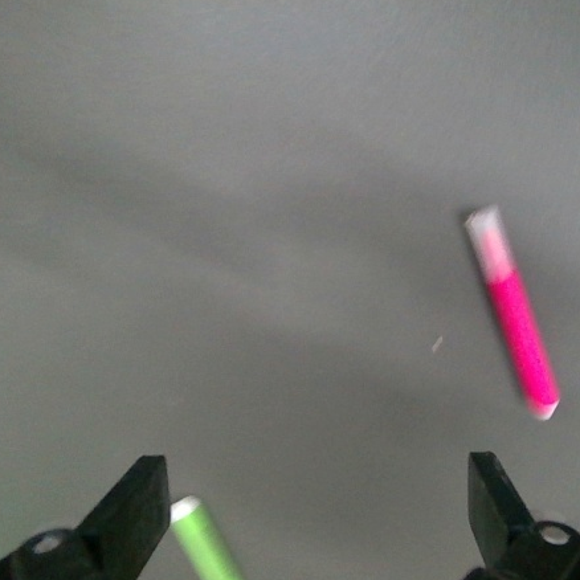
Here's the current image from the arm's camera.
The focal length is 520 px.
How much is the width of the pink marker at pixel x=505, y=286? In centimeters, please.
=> 1.9 cm, roughly.
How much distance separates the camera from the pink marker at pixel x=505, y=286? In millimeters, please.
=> Looks like 282 mm.
